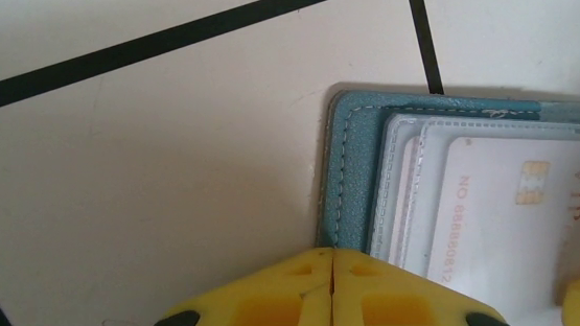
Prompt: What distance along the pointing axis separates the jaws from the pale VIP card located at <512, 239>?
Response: 1.1 cm

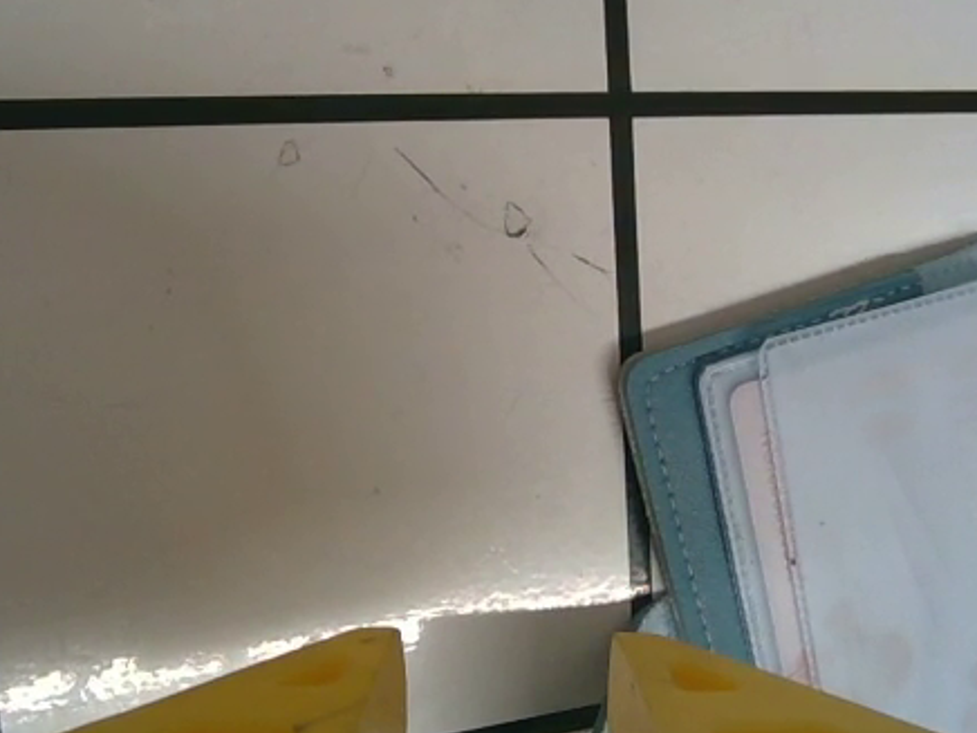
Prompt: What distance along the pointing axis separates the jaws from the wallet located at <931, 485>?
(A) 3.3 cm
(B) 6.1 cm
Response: B

